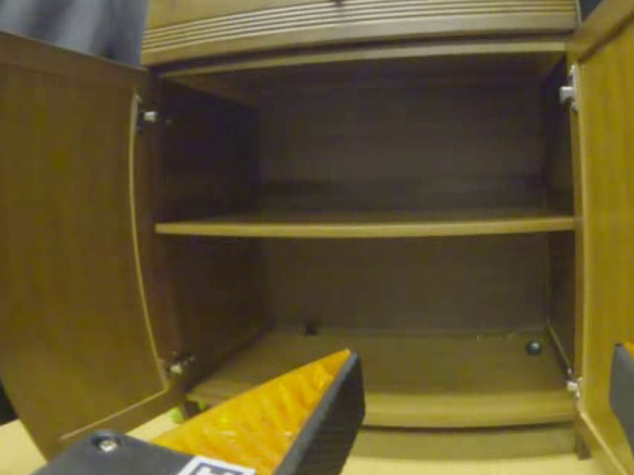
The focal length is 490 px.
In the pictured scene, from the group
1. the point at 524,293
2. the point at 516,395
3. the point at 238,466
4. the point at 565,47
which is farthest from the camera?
the point at 524,293

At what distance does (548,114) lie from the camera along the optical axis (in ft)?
2.20

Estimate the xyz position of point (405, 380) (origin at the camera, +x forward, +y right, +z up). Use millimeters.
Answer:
(727, 125, -258)

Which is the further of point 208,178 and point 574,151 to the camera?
point 208,178

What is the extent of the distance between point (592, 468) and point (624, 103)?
0.51m

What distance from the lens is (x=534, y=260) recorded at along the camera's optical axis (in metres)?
0.82

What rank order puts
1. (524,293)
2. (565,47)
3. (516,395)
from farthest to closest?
(524,293)
(516,395)
(565,47)

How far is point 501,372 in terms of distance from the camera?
2.284ft

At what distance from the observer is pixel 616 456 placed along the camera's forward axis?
37.0cm

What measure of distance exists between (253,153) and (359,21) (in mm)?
478

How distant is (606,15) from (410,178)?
0.58m

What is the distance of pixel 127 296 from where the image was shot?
590 mm

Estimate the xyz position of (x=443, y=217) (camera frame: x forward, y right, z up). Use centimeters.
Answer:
(60.3, 16.2, 2.9)

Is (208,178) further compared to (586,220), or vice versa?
(208,178)

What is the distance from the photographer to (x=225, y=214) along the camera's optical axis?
77.6 cm

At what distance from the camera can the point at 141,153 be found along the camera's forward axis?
599 millimetres

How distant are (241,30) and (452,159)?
478mm

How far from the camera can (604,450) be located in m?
0.40

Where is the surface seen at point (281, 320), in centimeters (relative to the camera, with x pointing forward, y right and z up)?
(101.0, -8.1, -19.8)

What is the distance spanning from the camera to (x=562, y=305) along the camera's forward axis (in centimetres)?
63.7

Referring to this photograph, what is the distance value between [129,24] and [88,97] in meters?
0.71

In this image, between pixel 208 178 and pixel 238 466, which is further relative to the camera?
pixel 208 178

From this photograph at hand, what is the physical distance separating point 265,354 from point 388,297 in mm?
269
